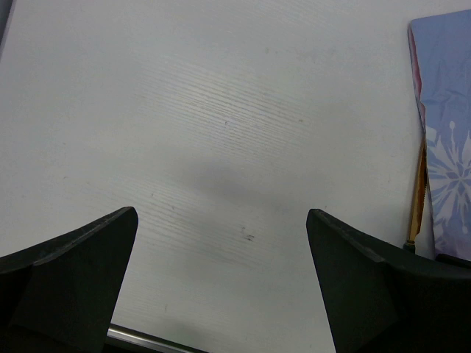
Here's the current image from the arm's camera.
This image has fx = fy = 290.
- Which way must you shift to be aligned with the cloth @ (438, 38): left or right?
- Right.
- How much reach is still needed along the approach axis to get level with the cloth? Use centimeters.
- 20.6 centimetres.
